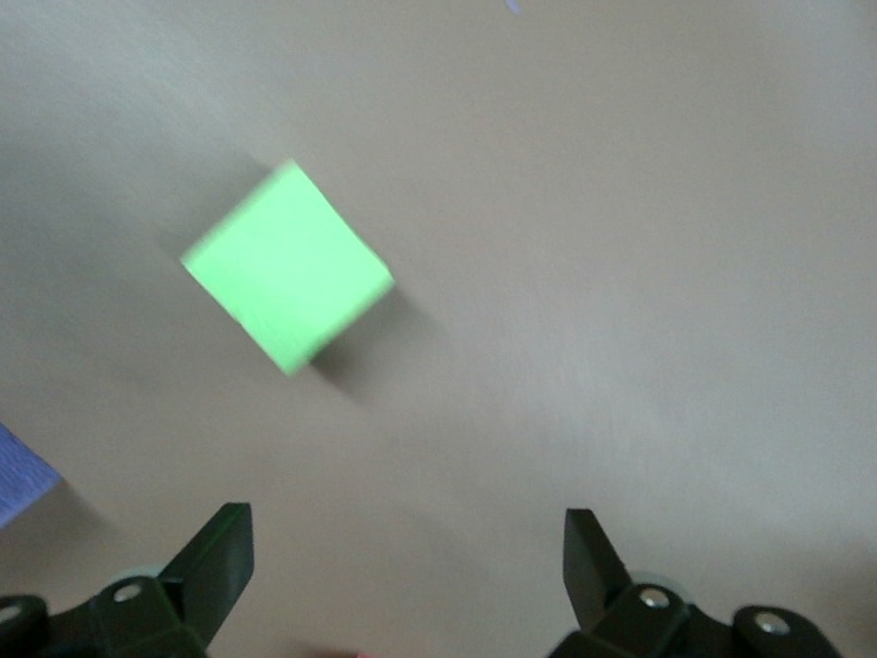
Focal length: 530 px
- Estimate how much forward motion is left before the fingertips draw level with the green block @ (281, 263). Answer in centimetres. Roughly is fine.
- Approximately 5 cm.
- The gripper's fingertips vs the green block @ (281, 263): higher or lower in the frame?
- Lower.
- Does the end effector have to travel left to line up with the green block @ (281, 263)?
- Yes
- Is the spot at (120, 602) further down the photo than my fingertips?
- Yes.
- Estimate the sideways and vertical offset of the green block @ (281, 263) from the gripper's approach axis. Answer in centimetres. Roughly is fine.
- 5 cm to the left, 9 cm up.
